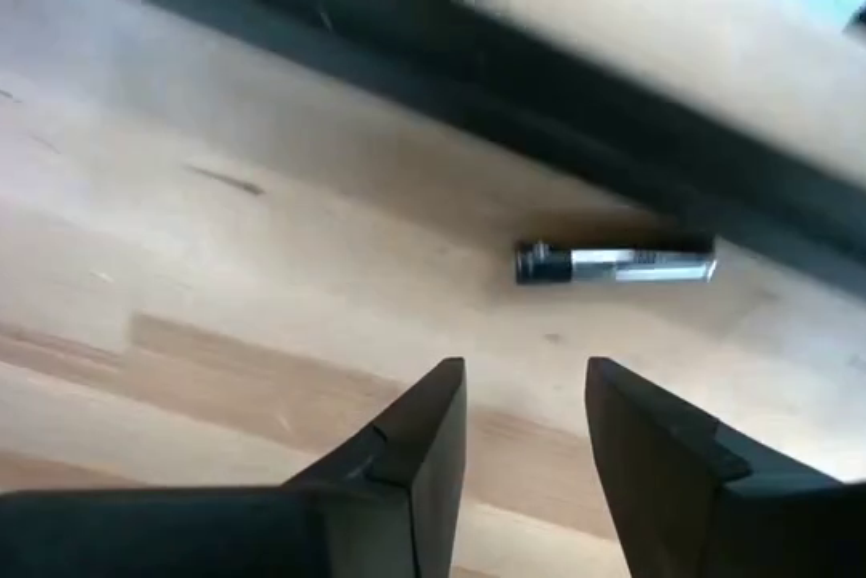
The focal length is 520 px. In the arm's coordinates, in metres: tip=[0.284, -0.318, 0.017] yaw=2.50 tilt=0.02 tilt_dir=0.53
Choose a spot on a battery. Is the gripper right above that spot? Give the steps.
Battery: pixel (547, 264)
Spot straight below the gripper: (528, 338)
Gap right in the image: about 0.003 m
Gap up in the image: about 0.021 m
Image right, in the arm's axes = (cos(yaw), sin(yaw)) = (cos(2.50), sin(2.50)) = (-0.801, 0.598)
Image up, in the arm's axes = (-sin(yaw), cos(yaw)) = (-0.598, -0.801)
Move = gap right * image right + gap up * image up = 0.003 * (-0.801, 0.598) + 0.021 * (-0.598, -0.801) = (-0.015, -0.015) m
Target = tip + move = (0.284, -0.318) + (-0.015, -0.015) = (0.269, -0.333) m
Distance to move = sqrt((-0.015)^2 + (-0.015)^2) = 0.021 m
Lined up (within 0.02 m)? 0.021 >= 0.02, so no
